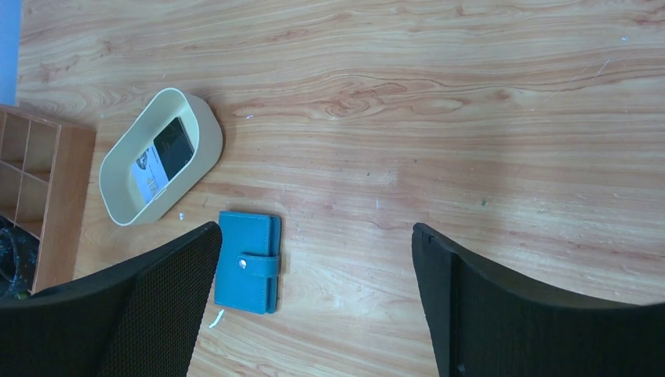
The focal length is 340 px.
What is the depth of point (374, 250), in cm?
31.8
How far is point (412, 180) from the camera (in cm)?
30.4
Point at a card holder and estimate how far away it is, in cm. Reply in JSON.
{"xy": [248, 266], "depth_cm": 35.5}
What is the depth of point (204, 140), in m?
0.373
